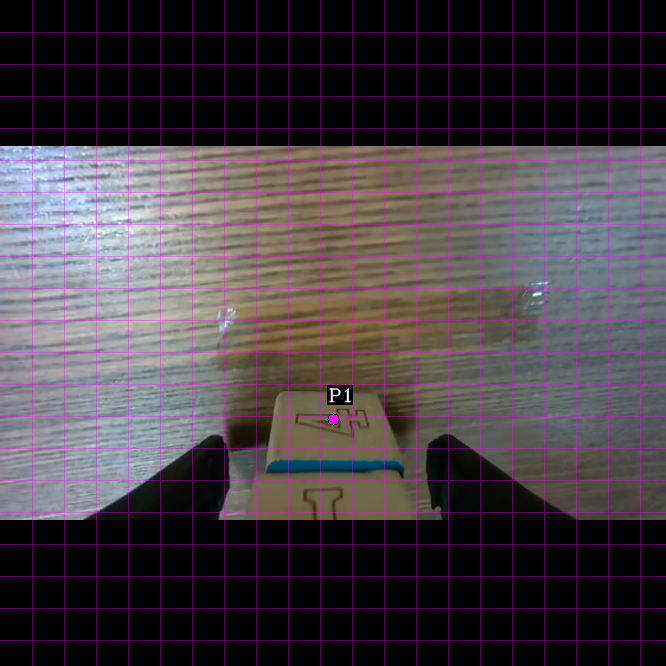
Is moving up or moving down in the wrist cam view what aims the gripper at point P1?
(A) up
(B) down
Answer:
A
